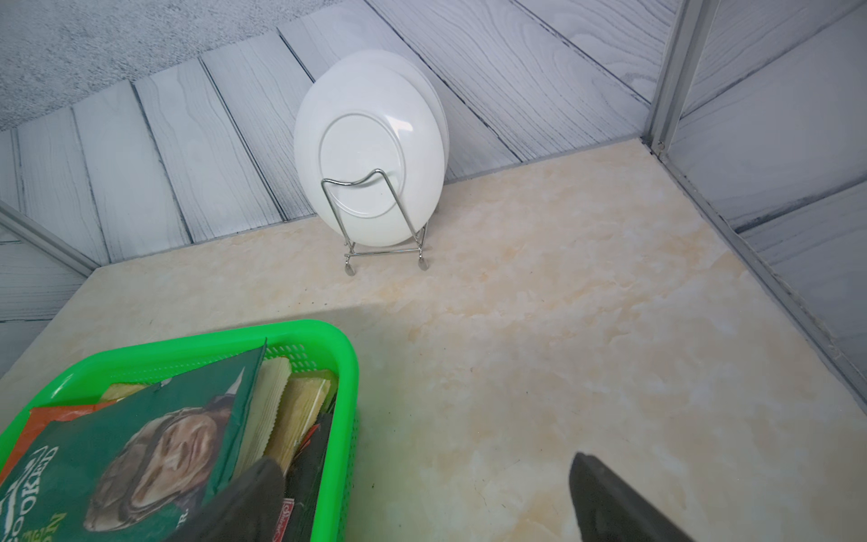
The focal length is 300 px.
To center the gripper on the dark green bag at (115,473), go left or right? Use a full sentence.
Horizontally, the dark green bag at (115,473) is offset from the gripper to the left.
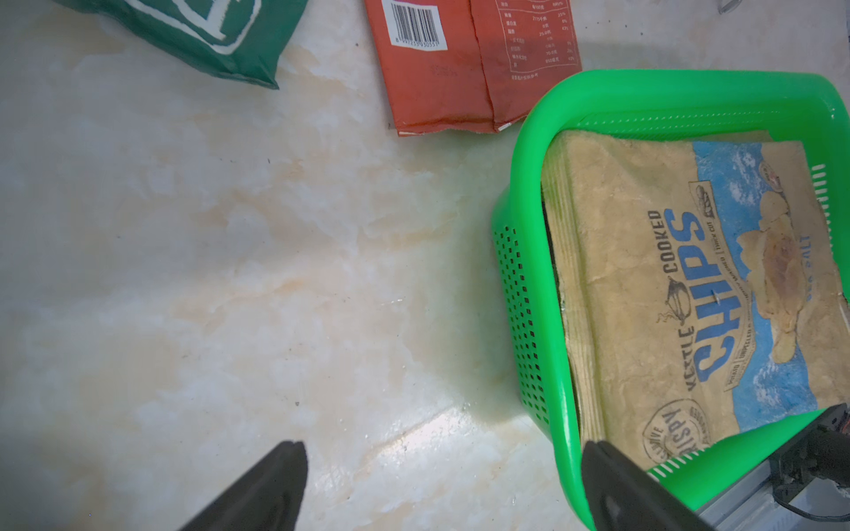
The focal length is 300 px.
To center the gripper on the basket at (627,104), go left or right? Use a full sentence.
Horizontally, the basket at (627,104) is offset from the gripper to the right.
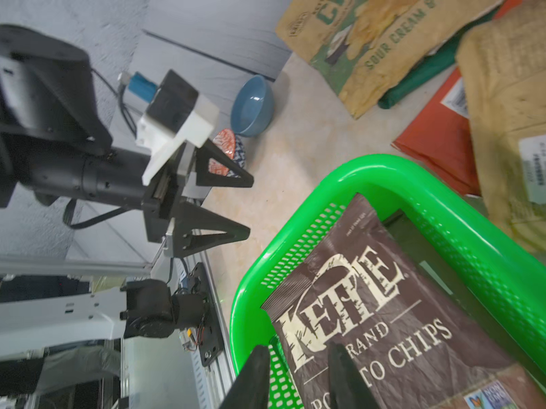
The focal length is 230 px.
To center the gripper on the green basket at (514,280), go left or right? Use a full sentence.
Horizontally, the green basket at (514,280) is offset from the gripper to the right.
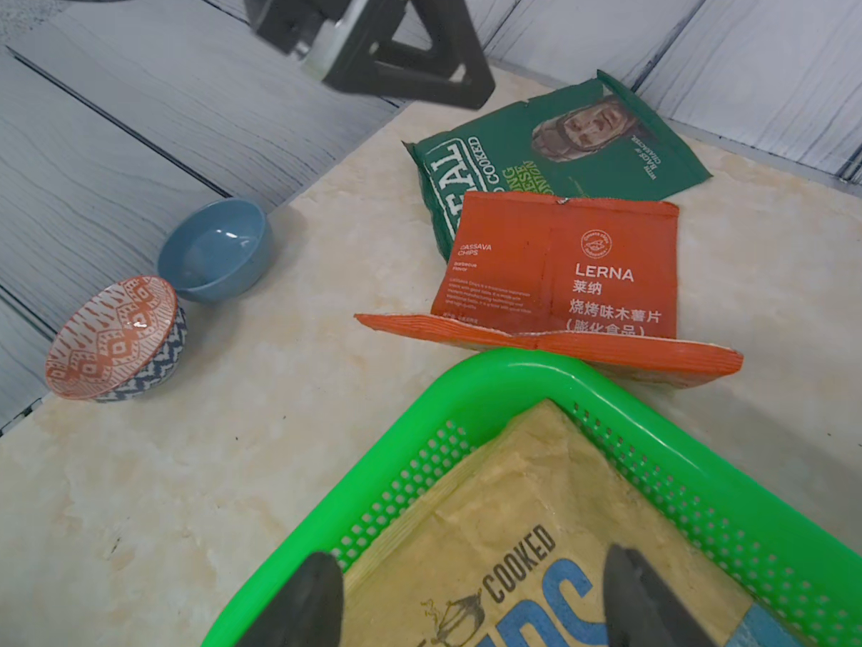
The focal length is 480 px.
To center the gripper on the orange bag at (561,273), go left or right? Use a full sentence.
Horizontally, the orange bag at (561,273) is offset from the gripper to the right.
